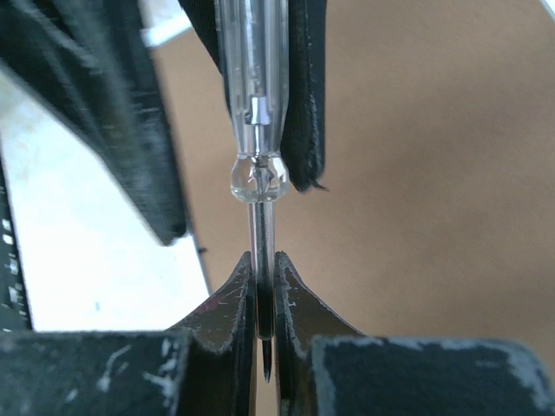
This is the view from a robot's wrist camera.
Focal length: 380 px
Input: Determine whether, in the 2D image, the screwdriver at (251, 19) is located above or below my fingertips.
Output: above
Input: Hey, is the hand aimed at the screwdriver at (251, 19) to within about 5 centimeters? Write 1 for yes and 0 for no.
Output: 0
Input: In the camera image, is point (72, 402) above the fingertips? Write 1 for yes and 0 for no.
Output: 0
